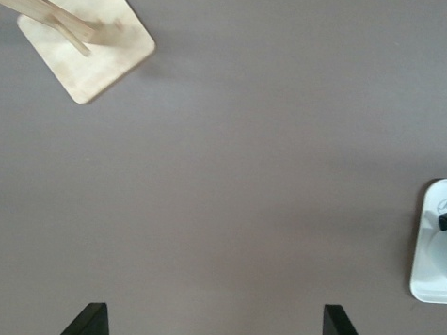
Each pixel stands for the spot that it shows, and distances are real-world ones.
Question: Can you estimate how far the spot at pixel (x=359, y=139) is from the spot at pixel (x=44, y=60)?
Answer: 52.9 cm

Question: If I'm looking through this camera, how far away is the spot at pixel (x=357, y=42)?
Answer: 57.2 cm

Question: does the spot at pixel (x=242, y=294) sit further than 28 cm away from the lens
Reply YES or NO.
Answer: YES

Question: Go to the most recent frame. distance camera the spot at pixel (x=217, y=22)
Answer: 58.1 cm

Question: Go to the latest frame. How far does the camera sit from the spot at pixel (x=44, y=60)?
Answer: 60.5 cm

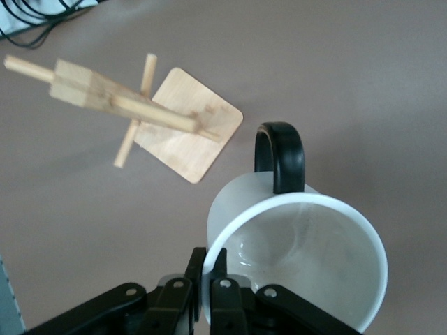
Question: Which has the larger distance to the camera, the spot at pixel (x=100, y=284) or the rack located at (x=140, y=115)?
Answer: The spot at pixel (x=100, y=284)

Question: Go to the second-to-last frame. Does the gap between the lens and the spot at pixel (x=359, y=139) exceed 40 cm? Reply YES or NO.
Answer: YES

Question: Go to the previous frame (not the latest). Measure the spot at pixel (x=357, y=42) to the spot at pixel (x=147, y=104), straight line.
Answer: 34.8 cm

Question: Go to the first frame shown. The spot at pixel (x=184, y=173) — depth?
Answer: 61.7 cm

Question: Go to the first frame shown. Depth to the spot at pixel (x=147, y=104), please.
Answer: 60.5 cm

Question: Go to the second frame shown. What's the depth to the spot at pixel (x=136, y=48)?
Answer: 50.9 cm

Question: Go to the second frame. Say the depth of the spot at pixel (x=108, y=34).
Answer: 51.1 cm

